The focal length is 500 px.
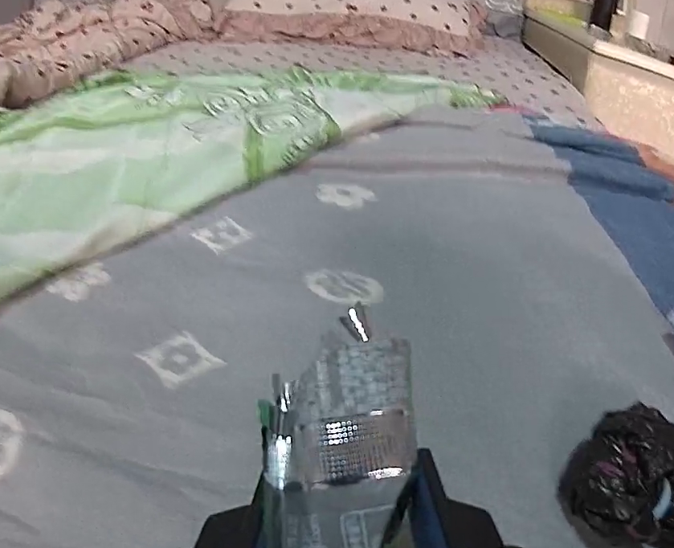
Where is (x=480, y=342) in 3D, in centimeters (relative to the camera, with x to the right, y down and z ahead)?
(8.2, 3.8, 27.2)

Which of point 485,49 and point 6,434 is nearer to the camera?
point 6,434

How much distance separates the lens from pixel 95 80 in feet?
2.73

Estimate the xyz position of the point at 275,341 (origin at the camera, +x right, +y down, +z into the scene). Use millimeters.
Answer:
(-34, 37, 271)

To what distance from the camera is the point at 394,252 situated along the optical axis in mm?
345

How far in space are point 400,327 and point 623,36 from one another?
153.0 cm

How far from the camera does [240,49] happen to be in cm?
118.6

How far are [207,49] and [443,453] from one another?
1251mm

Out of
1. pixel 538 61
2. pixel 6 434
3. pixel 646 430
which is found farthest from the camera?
pixel 538 61

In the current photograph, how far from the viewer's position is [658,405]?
0.23 metres

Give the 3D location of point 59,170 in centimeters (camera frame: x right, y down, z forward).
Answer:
(-28.0, -11.4, 44.0)

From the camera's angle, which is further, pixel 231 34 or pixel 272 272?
pixel 231 34

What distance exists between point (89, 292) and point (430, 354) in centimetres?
22.5

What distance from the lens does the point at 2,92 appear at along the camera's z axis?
772 millimetres

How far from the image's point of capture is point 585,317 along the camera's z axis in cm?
29.1

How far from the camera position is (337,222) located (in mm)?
378

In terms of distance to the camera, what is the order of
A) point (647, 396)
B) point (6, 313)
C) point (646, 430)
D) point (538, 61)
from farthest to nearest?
point (538, 61) → point (6, 313) → point (647, 396) → point (646, 430)

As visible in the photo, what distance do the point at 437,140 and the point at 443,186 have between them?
0.11 m

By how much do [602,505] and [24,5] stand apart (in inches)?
96.74

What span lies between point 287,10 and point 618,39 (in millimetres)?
968

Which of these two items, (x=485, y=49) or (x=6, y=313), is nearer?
(x=6, y=313)

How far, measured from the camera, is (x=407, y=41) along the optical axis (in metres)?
1.27

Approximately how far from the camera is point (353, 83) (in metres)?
0.87
